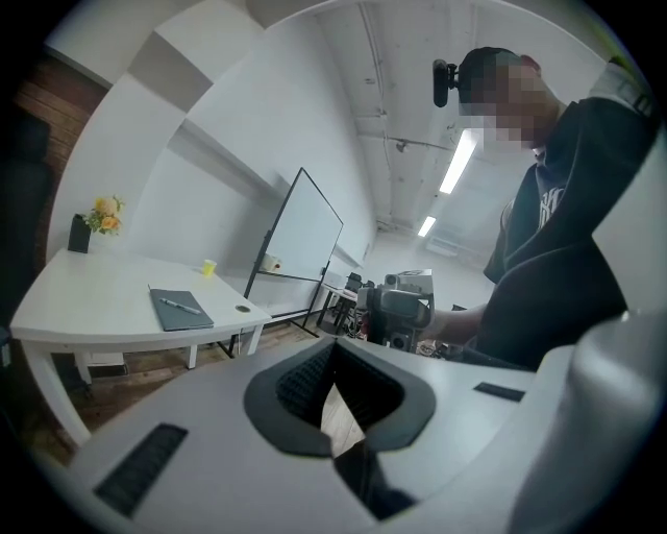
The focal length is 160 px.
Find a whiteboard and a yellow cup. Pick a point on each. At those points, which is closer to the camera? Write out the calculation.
Whiteboard: at (306, 228), depth: about 144.9 cm
Yellow cup: at (210, 266), depth: about 71.8 cm
Comparison: 71.8 < 144.9
Answer: yellow cup
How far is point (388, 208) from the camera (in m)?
3.81
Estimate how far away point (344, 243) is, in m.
2.92
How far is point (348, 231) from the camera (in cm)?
288.8
